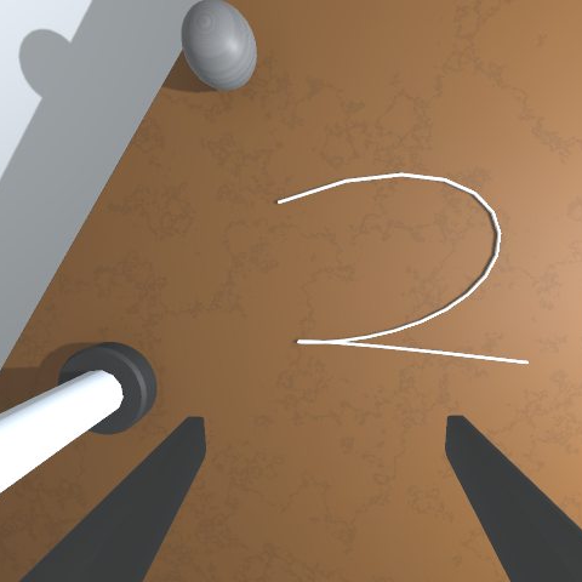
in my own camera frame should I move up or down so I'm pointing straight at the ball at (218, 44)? Up
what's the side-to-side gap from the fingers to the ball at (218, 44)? 77 millimeters to the left
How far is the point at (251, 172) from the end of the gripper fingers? 257 millimeters
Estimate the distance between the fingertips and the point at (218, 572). 389 millimeters
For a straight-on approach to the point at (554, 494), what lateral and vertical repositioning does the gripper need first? 229 millimeters to the right; 201 millimeters down
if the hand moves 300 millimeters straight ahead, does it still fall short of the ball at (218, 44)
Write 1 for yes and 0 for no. 0
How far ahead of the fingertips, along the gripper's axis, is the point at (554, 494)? 187 millimeters
